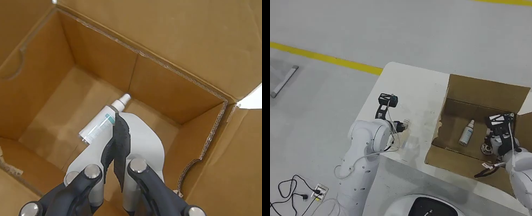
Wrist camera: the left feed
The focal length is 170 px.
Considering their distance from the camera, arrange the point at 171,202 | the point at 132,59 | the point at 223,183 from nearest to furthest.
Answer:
the point at 171,202
the point at 223,183
the point at 132,59

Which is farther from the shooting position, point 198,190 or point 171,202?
point 198,190

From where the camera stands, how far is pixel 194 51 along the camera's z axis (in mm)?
233

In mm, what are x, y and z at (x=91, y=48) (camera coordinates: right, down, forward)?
(-76, -111, 324)

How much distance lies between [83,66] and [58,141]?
181mm

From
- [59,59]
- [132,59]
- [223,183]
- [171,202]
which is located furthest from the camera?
[59,59]

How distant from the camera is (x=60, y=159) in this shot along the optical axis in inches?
13.53

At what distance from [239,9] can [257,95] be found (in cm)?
32.4

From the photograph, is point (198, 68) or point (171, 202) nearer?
point (171, 202)

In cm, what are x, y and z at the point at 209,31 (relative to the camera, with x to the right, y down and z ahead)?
(9.2, -9.0, 21.3)

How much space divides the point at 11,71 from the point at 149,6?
0.718 feet

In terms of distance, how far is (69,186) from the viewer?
0.074 metres

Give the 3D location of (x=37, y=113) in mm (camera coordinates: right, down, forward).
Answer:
(-212, 12, 364)

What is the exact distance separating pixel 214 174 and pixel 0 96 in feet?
1.072

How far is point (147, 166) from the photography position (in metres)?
0.084

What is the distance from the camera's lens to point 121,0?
23.5 cm

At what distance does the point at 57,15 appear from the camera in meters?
0.284

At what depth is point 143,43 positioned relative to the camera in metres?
0.259

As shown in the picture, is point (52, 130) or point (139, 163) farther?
point (52, 130)

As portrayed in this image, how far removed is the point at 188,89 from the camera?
0.277 metres

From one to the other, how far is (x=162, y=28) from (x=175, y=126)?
0.714ft

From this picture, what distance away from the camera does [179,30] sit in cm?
22.7

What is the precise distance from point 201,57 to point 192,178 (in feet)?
0.529
